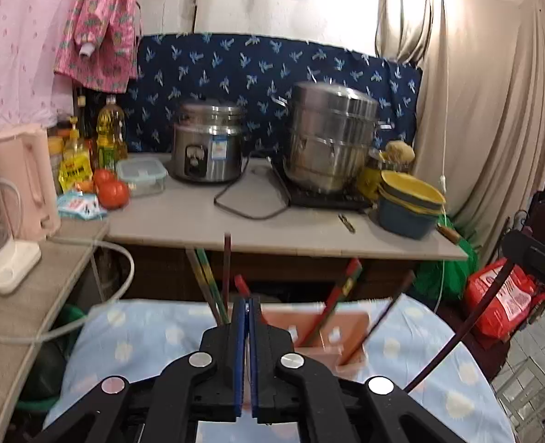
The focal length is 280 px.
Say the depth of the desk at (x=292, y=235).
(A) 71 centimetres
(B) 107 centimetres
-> A
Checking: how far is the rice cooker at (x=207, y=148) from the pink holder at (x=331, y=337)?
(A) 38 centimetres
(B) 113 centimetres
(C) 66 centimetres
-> C
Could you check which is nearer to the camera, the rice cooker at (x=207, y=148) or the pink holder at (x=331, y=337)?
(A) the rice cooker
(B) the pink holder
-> B
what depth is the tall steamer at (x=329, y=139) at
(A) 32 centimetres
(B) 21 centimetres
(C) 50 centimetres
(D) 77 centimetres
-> D
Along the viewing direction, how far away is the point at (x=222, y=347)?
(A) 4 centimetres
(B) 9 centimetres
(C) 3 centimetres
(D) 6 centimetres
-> B
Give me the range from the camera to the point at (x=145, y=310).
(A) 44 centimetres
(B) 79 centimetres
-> A
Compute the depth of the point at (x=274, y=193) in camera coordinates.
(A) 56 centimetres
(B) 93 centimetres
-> B
